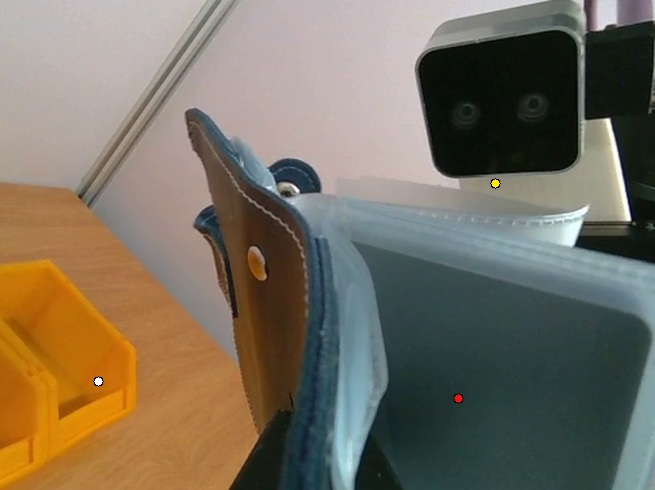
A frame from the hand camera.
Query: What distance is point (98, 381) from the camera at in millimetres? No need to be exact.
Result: 515
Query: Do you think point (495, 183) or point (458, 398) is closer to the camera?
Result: point (458, 398)
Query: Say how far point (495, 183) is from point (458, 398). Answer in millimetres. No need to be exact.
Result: 94
